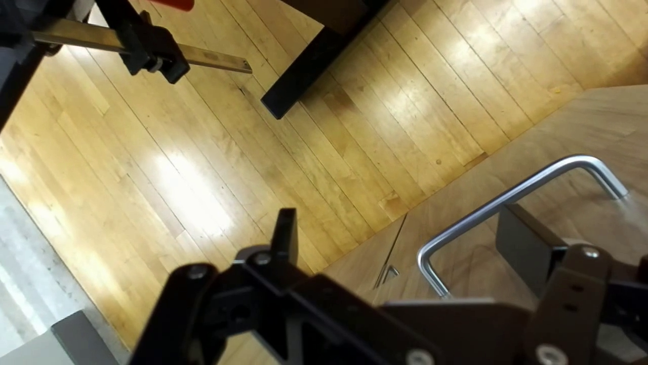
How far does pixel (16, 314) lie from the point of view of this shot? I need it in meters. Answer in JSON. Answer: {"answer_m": 1.576}
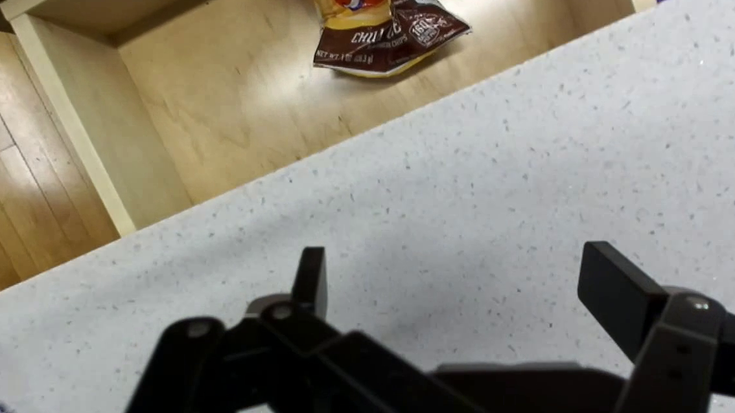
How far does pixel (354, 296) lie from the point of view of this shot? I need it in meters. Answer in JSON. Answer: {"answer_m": 0.248}
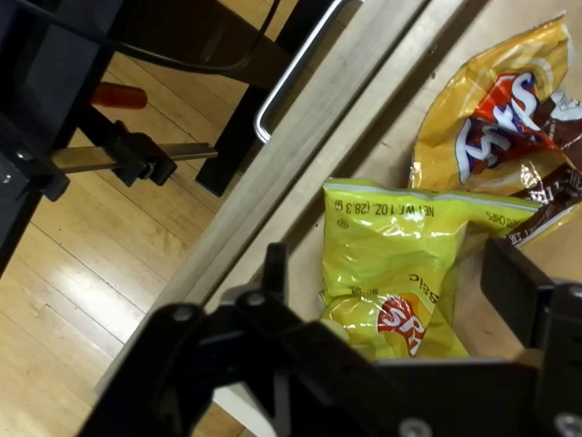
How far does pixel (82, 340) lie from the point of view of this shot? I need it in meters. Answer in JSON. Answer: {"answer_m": 1.315}
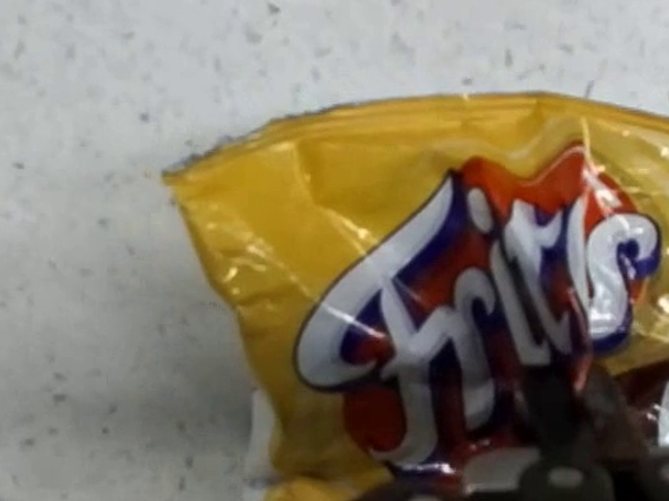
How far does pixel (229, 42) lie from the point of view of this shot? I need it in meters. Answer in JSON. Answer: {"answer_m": 0.194}
